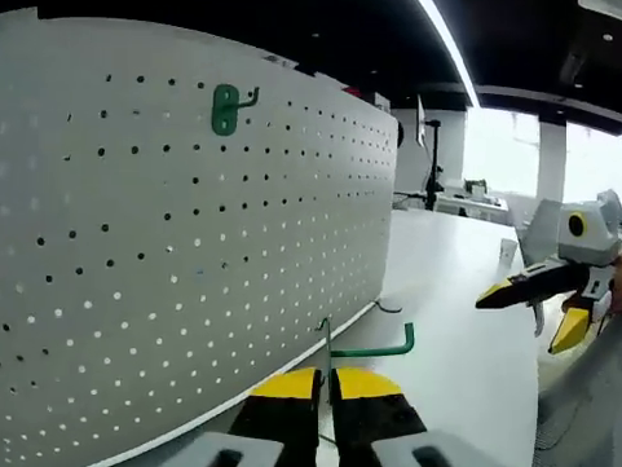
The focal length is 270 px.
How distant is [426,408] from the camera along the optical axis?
10.63 inches

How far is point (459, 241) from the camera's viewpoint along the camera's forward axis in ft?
3.577

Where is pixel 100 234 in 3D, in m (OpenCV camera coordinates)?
(-0.146, 0.000, 0.148)

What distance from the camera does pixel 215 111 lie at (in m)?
0.199

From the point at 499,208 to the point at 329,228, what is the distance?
3366mm

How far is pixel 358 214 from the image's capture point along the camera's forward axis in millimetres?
418

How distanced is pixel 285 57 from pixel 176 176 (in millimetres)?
4066

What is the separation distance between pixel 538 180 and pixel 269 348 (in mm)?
5866

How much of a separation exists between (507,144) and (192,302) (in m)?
5.887

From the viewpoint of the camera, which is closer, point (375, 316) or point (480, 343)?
point (480, 343)

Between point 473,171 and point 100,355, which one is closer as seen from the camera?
point 100,355

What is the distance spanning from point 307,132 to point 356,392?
0.268 metres

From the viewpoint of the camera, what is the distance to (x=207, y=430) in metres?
0.230

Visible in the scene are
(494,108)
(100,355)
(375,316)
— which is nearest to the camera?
(100,355)

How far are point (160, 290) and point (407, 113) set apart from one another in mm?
5814

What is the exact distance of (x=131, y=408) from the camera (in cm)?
17.2

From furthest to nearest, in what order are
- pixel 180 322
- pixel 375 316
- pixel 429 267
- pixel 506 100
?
pixel 506 100, pixel 429 267, pixel 375 316, pixel 180 322

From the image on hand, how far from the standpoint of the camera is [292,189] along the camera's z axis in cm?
29.3

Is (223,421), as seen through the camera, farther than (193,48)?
Yes

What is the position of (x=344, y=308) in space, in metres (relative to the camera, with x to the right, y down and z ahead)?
(0.056, 0.126, 0.445)

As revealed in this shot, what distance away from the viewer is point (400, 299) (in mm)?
569

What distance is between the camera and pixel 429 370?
340mm

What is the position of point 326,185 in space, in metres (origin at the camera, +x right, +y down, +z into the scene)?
(0.019, -0.060, 0.338)
